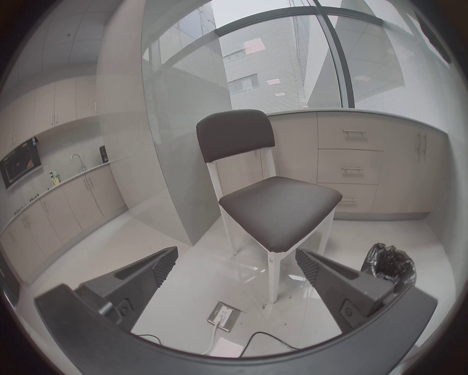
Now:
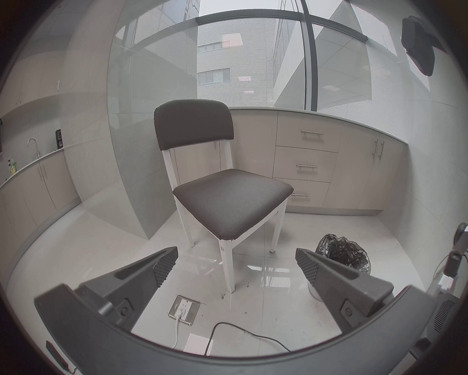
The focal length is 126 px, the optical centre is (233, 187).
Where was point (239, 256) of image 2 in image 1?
[283, 265]
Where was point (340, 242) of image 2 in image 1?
[389, 252]
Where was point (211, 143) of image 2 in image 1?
[252, 151]
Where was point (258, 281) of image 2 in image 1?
[301, 292]
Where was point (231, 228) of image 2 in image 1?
[282, 239]
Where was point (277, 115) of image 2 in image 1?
[315, 116]
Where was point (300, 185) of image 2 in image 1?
[346, 189]
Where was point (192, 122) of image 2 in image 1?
[234, 133]
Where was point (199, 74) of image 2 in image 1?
[229, 84]
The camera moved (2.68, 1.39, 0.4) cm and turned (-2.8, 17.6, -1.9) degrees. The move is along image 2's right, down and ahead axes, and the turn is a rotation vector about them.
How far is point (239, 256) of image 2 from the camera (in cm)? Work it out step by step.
Same point in image 1: (283, 265)
Lens distortion: too large to triangulate
Depth ≈ 68.1 cm
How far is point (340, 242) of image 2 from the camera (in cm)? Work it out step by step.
Same point in image 1: (389, 252)
Lens distortion: too large to triangulate
Depth ≈ 43.9 cm
